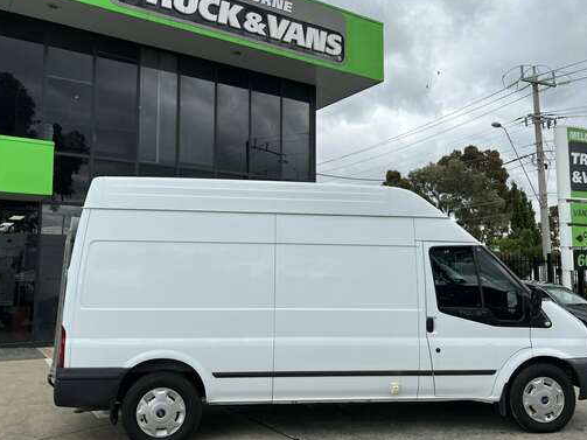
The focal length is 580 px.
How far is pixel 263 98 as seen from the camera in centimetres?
1473

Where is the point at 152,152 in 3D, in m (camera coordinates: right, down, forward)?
(-3.15, -1.51, 13.04)

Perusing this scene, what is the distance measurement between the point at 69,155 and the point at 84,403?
25.7 ft

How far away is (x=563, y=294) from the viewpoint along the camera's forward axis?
14.0 m

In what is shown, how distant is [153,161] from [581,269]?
39.0 ft

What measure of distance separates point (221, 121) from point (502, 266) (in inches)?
363

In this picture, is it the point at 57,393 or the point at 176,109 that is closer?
the point at 57,393

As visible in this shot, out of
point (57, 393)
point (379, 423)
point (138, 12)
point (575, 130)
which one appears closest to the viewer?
point (57, 393)

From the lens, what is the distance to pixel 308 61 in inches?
540

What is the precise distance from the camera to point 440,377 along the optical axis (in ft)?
19.5

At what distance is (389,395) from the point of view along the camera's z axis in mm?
5909

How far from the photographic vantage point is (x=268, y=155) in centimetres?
1460

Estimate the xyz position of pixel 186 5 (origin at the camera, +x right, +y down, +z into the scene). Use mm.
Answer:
(-2235, -4472, 12168)

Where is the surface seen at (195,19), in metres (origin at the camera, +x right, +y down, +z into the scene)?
(-2.06, -4.23, 12.30)

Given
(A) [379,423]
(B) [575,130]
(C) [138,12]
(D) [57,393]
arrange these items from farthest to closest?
(B) [575,130] → (C) [138,12] → (A) [379,423] → (D) [57,393]

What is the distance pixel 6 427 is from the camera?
620 centimetres

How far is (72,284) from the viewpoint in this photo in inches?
217

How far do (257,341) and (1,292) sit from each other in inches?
310

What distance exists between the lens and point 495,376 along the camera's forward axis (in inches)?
236

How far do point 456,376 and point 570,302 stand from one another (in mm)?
9172

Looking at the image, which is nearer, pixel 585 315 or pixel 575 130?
pixel 585 315

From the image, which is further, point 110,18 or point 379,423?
point 110,18

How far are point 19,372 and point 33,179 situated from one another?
360 cm
